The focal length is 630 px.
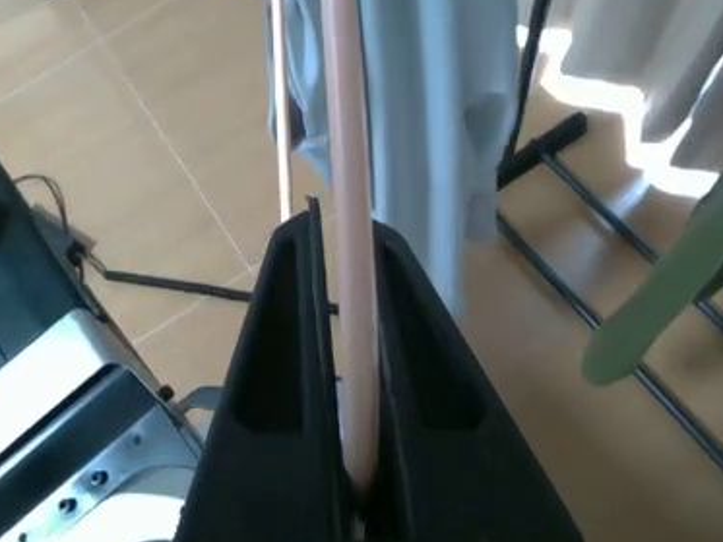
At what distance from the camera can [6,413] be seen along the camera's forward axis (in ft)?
1.232

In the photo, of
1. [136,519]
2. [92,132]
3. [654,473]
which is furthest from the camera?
[92,132]

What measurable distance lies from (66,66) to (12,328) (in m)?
1.304

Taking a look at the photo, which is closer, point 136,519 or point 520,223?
point 136,519

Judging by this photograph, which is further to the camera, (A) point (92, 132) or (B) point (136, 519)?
(A) point (92, 132)

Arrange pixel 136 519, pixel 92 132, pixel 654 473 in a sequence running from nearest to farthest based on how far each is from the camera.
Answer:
pixel 136 519 < pixel 654 473 < pixel 92 132

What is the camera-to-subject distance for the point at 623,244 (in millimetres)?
1135

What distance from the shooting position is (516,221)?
3.834 ft

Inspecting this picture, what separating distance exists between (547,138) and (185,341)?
0.771m

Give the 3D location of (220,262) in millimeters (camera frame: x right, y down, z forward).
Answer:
(-282, -18, 1234)

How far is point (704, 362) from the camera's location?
1.051 m

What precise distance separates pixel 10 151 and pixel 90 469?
1280 millimetres

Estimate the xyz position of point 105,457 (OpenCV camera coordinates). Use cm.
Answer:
(-16.5, 12.1, 39.3)

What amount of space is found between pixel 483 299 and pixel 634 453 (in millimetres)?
329

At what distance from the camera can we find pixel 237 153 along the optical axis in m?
1.316

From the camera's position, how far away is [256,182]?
128.7cm

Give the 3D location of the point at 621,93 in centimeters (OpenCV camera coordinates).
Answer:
(45.9, -31.8, 118.6)

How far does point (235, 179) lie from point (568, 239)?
65.0 centimetres

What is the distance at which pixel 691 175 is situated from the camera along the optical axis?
1.155 m

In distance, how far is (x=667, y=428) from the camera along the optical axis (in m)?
1.027

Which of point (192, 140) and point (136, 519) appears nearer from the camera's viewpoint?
point (136, 519)

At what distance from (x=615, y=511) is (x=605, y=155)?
0.602 meters

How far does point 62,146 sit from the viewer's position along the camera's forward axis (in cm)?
139.3
